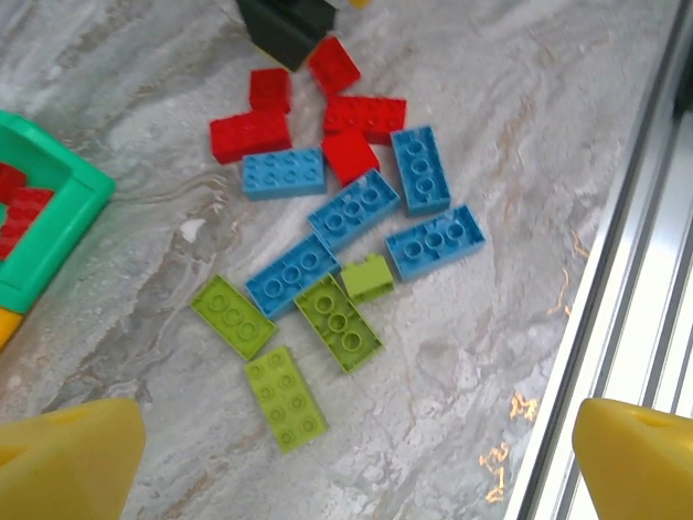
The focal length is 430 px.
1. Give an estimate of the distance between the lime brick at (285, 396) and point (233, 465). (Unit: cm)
Around 6.4 centimeters
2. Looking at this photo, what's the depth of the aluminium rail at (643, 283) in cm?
Around 29.8 centimeters
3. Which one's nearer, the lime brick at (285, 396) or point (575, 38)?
The lime brick at (285, 396)
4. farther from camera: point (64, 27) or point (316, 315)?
Point (64, 27)
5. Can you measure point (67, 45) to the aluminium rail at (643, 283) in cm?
Around 55.4 centimeters
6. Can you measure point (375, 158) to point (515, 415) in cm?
Around 20.2 centimeters
